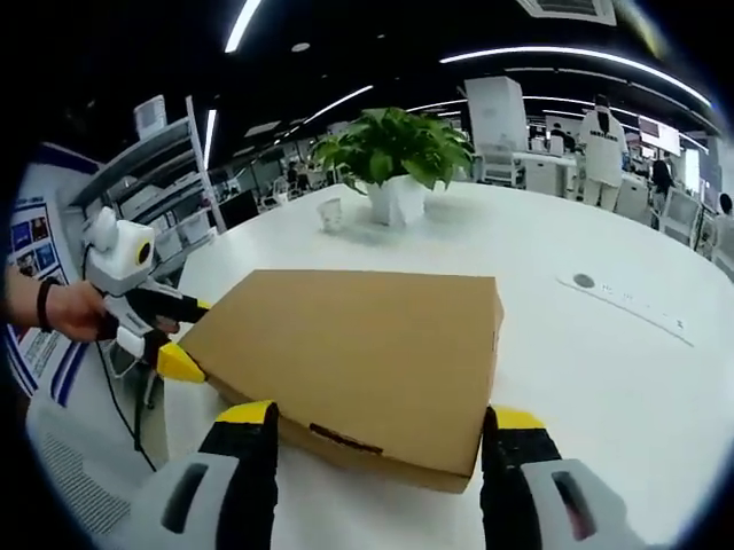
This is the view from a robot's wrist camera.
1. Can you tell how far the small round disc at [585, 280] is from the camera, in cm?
About 28.6 cm
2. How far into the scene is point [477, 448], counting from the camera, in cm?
About 7.8 cm
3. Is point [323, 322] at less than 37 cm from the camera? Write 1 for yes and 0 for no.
1
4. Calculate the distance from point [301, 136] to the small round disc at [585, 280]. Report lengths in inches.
About 256.0 in
